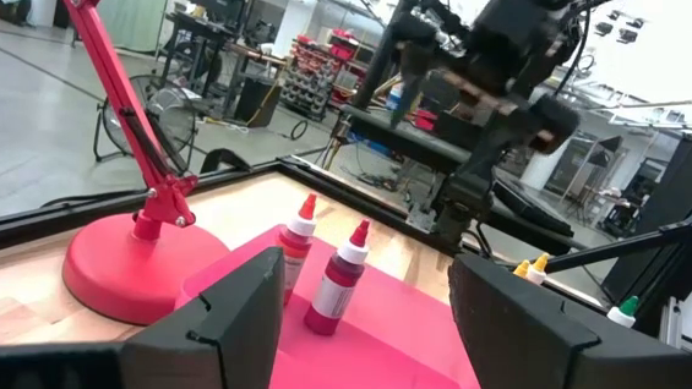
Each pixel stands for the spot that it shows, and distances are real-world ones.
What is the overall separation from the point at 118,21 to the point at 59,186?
2.706 m

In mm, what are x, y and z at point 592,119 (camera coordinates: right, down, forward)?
(2514, -769, 4101)

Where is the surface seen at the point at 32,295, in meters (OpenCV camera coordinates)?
(-0.250, 0.081, 0.305)

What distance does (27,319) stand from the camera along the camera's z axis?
11.19 inches

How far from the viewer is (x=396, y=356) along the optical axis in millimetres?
407

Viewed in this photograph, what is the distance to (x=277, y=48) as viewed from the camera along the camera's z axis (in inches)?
175.32

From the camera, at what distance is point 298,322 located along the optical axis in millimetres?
403

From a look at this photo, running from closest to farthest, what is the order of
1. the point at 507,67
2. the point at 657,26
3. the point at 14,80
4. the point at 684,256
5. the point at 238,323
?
the point at 238,323
the point at 507,67
the point at 684,256
the point at 14,80
the point at 657,26

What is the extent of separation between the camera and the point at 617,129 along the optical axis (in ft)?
13.317

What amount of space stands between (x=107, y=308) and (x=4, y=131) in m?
2.604

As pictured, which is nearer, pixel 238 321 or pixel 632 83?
pixel 238 321

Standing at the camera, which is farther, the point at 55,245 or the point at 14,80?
the point at 14,80

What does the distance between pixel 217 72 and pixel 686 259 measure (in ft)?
11.888

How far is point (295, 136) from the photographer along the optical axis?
13.185 feet

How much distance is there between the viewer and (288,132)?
405.7 centimetres

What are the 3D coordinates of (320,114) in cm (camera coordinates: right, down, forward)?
(-27.7, -84.6, 419.6)

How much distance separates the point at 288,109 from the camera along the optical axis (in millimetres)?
4322

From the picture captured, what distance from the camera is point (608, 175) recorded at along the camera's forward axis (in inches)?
161.15

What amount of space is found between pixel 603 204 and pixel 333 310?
448.9 centimetres

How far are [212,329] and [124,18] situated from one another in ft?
15.520

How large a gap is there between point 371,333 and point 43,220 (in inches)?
13.67

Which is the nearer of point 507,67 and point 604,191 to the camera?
point 507,67

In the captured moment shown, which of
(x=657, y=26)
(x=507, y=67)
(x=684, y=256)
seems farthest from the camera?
(x=657, y=26)
